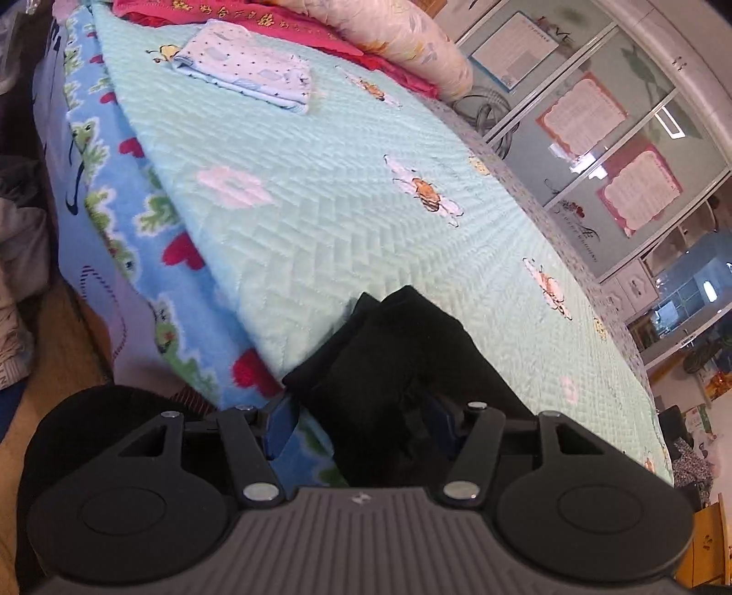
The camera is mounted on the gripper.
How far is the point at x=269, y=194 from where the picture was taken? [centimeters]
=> 23.0
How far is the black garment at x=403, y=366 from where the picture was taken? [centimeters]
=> 16.1
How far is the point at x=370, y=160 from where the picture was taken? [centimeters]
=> 39.2
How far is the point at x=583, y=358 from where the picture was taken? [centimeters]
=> 52.1
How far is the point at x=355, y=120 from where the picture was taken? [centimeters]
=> 45.1
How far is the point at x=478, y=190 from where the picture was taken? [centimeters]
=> 66.5
